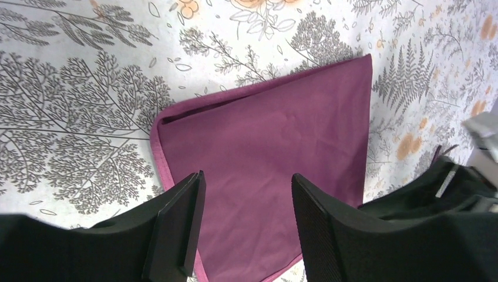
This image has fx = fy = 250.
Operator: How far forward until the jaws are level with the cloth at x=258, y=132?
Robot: about 7.2 cm
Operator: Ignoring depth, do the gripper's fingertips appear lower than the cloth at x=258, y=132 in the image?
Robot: yes
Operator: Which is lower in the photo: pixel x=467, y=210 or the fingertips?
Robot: pixel x=467, y=210
